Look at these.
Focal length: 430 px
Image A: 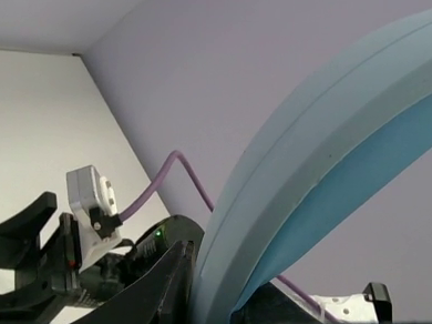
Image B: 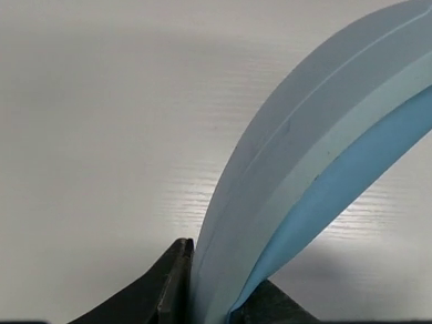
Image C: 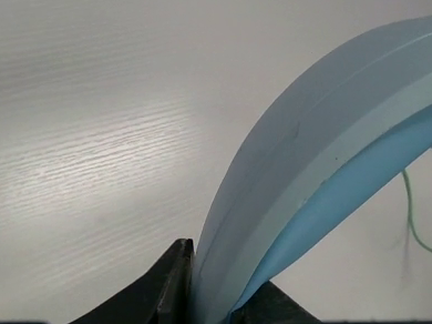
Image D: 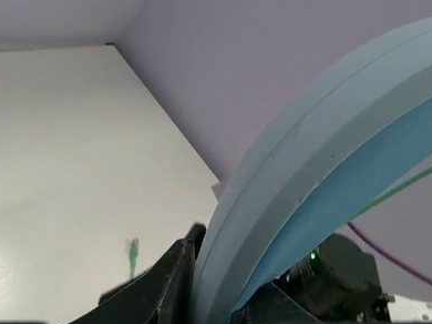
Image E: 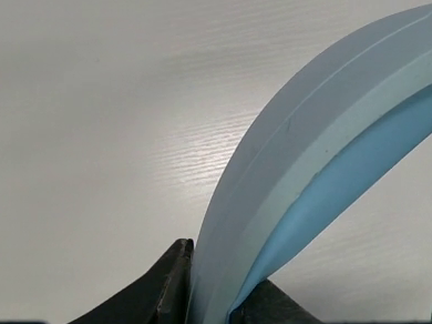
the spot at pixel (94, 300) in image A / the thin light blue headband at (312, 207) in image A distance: 0.353 m
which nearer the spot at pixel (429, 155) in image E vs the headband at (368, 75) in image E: The headband at (368, 75) in image E
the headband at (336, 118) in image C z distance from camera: 0.083 m
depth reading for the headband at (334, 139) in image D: 0.081 m
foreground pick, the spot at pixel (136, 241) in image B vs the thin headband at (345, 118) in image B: The thin headband at (345, 118) in image B
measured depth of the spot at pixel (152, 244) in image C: 0.331 m
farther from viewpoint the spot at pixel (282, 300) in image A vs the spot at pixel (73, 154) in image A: The spot at pixel (73, 154) in image A
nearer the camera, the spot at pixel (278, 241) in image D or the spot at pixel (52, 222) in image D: The spot at pixel (278, 241) in image D
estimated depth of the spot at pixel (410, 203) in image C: 0.475 m
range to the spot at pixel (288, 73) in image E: 0.347 m
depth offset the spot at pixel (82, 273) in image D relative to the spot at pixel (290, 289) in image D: 0.197 m
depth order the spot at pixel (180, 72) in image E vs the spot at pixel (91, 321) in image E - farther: The spot at pixel (180, 72) in image E
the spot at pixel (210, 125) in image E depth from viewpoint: 0.329 m
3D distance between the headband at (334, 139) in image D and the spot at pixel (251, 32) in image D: 0.782 m
